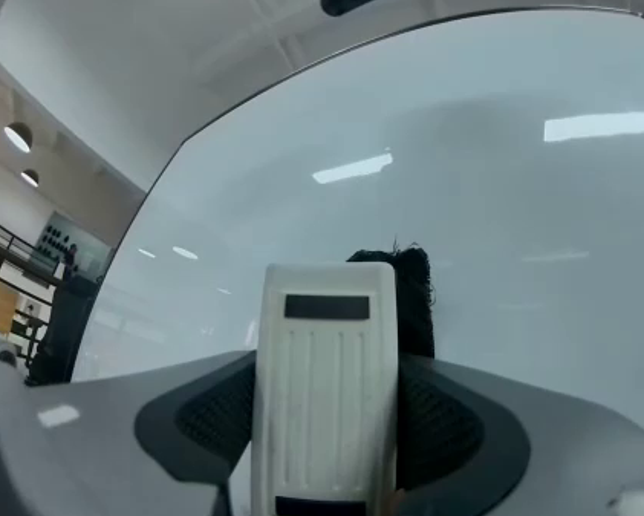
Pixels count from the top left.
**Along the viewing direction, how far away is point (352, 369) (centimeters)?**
7.5

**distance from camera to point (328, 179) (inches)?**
8.3

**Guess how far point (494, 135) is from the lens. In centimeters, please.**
14.3

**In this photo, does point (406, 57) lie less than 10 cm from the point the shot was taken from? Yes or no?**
No

